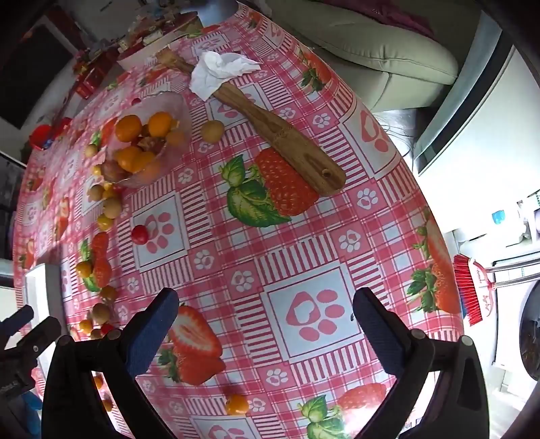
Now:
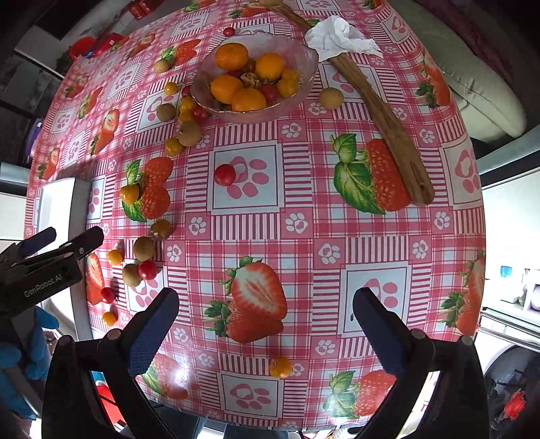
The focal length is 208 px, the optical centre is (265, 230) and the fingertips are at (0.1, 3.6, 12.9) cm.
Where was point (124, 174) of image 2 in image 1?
[79, 253]
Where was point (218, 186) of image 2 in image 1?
[140, 246]
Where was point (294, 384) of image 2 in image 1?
[264, 420]
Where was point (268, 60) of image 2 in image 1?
[155, 120]
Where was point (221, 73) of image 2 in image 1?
[127, 146]
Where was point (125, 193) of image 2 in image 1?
[80, 269]
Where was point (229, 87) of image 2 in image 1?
[129, 156]
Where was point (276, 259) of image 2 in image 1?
[196, 299]
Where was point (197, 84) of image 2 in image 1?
[108, 162]
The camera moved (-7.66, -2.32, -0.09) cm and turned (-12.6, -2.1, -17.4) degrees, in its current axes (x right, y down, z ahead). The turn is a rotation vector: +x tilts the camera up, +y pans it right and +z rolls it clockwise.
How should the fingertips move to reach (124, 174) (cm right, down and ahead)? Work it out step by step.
Match in image 1: (79, 253)
Lens distortion: too large to triangulate
Estimated depth ~ 22.5 cm
Right of the camera ~ -19.0 cm
Down from the camera ~ -7.6 cm
From the fingertips = (right, down, depth) - fingertips = (-19.0, -7.6, 22.5) - (0.1, 3.6, 12.9) = (-19.1, -11.2, 9.6) cm
If I closed now, would that point be between the fingertips? no
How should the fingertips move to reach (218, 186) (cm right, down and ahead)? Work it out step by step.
Match in image 1: (140, 246)
Lens distortion: too large to triangulate
Estimated depth ~ 19.9 cm
Right of the camera = (x - centre x) * depth / focal length = (218 - 265) * 19.9 / 208 = -4.5 cm
Down from the camera = (y - centre y) * depth / focal length = (186 - 230) * 19.9 / 208 = -4.2 cm
From the fingertips = (right, down, depth) - fingertips = (-4.5, -4.2, 19.9) - (0.1, 3.6, 12.9) = (-4.6, -7.8, 7.0) cm
If I closed now, would that point be between the fingertips? no
